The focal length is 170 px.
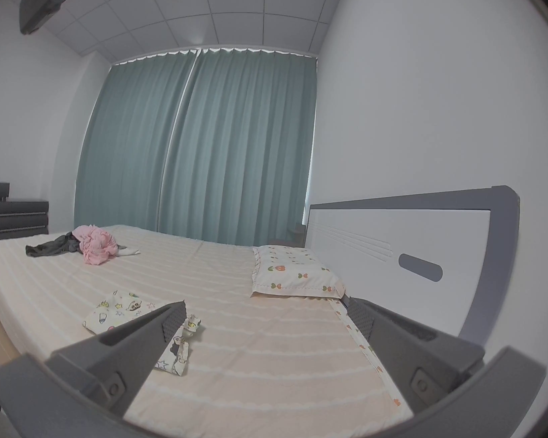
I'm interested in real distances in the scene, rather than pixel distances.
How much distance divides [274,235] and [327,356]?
1597 mm

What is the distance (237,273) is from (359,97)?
3.899 feet

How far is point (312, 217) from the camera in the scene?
1.486 m

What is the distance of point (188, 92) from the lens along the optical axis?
1709 millimetres

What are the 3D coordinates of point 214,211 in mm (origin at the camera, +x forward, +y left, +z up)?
(1832, 645, 78)

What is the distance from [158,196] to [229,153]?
0.968m

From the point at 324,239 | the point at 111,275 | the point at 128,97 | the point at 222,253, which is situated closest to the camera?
the point at 111,275

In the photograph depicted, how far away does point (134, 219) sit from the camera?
5.709 ft

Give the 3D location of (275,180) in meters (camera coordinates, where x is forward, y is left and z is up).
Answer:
(1.887, -0.016, 0.428)

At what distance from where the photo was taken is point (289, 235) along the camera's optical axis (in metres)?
1.966

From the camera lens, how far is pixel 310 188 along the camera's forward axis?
175.8 cm

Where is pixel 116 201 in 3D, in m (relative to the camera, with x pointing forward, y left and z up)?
(1.706, 2.012, 0.219)

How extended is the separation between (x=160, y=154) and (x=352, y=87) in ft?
6.626

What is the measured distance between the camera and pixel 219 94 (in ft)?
5.736

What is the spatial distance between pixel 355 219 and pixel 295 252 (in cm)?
53.2

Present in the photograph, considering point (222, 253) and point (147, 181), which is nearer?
point (222, 253)

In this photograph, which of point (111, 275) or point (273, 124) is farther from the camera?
point (273, 124)

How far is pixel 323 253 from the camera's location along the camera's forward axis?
42.93 inches

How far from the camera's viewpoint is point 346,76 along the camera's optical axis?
3.141 ft

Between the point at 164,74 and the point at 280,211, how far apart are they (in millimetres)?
2463

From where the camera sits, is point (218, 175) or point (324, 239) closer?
point (324, 239)

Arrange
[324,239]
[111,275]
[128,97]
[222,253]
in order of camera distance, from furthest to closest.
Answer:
[128,97] → [222,253] → [324,239] → [111,275]

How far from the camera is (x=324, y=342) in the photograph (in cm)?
43.5
